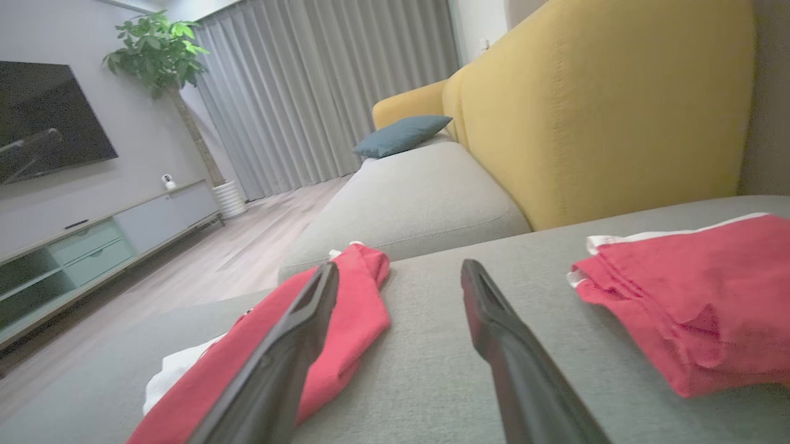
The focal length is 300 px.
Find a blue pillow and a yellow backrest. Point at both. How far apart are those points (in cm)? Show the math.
Blue pillow: at (412, 130), depth: about 165.1 cm
Yellow backrest: at (602, 122), depth: about 43.6 cm
Offset in the image plane: about 49.7 cm
Depth offset = 165.1 - 43.6 = 121.5 cm
Total distance = sqrt(offset in the image plane^2 + depth offset^2) = sqrt(49.7^2 + 121.5^2) = 131.3 cm
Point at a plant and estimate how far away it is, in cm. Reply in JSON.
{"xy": [157, 57], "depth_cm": 263.6}
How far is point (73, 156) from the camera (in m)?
2.03
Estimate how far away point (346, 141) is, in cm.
368.6
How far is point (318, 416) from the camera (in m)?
0.22
